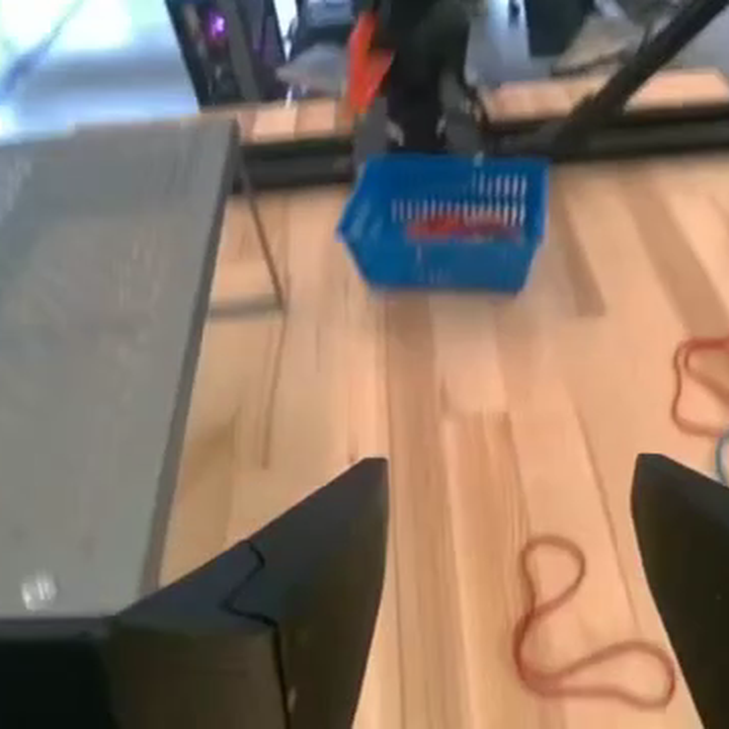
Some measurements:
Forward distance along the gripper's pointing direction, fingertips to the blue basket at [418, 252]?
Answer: 15.5 in forward.
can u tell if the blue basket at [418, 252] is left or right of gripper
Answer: For the blue basket at [418, 252], it's left.
